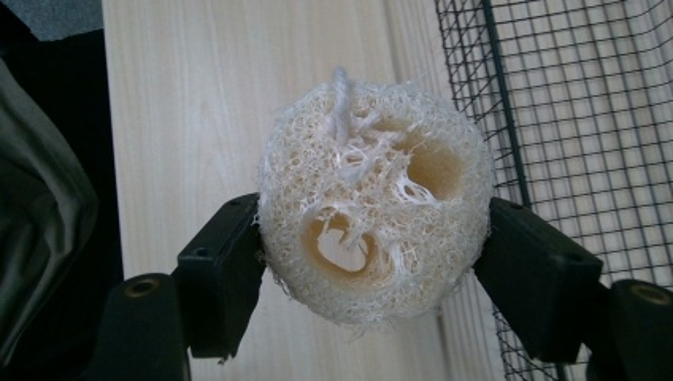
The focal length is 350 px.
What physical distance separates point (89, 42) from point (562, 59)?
1.470 ft

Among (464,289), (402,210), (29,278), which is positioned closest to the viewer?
(402,210)

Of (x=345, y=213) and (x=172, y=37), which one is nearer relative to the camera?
(x=345, y=213)

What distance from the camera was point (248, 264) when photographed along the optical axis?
0.259 feet

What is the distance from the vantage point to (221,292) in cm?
6.6

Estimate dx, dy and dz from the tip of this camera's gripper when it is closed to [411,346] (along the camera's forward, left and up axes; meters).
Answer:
(0.113, -0.041, -0.096)

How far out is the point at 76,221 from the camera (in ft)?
1.072

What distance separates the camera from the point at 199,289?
0.066 metres

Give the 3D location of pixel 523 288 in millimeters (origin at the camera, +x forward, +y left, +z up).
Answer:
(74, -40, -21)

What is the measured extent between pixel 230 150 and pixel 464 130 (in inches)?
7.98

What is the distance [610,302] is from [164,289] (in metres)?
0.081

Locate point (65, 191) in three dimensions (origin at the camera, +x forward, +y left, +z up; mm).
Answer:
(324, 255, -1)

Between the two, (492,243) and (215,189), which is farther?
(215,189)

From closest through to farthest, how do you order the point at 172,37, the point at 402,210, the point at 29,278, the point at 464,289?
the point at 402,210 < the point at 464,289 < the point at 172,37 < the point at 29,278

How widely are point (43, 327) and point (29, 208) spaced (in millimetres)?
112

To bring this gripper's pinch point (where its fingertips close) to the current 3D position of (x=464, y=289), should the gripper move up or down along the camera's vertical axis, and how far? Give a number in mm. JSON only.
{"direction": "down", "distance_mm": 60}

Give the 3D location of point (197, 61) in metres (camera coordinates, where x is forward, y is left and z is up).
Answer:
(0.254, 0.102, 0.095)

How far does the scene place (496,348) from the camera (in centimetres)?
22.4

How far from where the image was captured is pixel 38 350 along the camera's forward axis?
317 mm

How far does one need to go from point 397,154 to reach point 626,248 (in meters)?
0.244

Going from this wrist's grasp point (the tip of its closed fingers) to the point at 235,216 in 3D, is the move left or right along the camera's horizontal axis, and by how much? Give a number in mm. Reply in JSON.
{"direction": "left", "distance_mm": 32}

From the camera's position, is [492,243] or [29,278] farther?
[29,278]

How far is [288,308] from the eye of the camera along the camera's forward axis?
232 mm

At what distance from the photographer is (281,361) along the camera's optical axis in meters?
0.228

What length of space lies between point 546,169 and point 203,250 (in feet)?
0.786

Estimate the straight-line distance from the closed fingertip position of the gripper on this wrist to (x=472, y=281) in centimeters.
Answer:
15.2

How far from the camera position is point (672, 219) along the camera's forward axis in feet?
0.744
